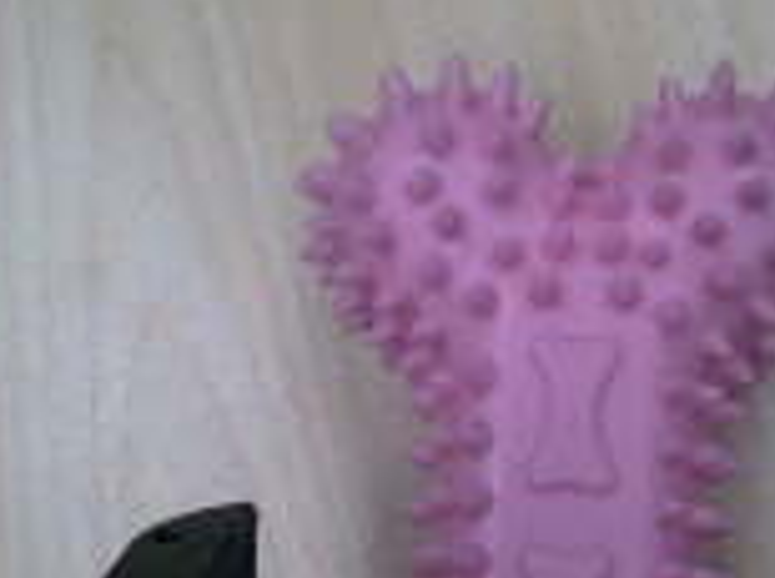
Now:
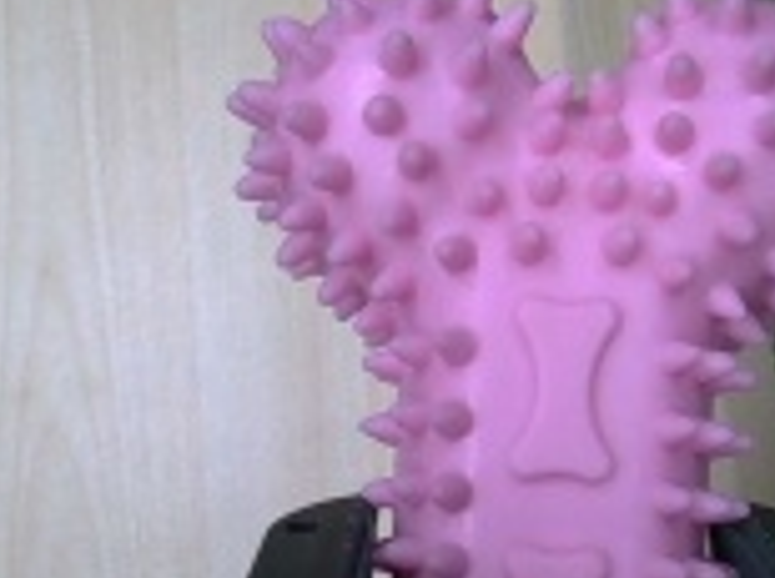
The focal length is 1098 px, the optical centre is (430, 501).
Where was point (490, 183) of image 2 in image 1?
moved
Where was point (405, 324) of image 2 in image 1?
moved
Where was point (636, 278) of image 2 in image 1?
moved
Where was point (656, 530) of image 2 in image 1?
moved
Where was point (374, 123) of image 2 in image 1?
moved
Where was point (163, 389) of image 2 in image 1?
hidden
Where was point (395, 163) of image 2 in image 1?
moved
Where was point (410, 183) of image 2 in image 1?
moved
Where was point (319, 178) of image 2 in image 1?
moved
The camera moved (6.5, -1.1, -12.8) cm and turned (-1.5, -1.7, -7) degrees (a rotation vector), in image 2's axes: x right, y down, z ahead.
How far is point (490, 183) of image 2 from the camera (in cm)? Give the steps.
Match in image 1: it moved, so can't triangulate
Depth by eye ≈ 8.1 cm
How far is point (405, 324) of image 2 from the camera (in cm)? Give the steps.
Match in image 1: it moved, so can't triangulate
Depth by eye ≈ 8.3 cm
